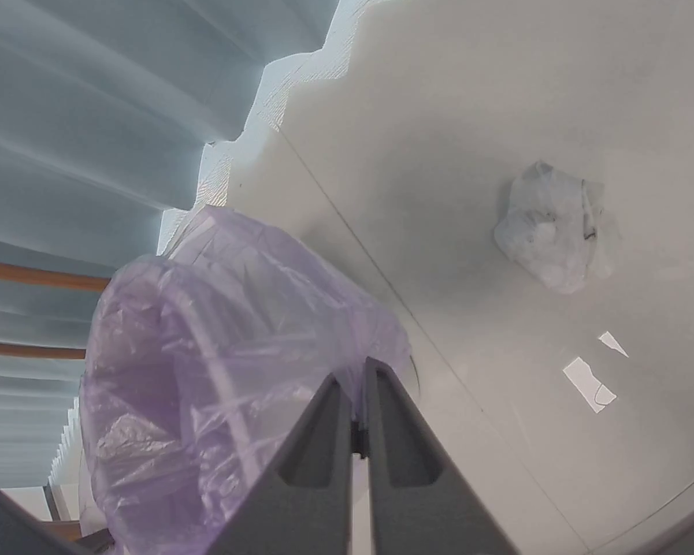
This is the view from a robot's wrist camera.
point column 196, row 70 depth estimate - 0.35 metres.
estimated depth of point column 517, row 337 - 0.25 metres.
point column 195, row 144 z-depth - 0.49 metres.
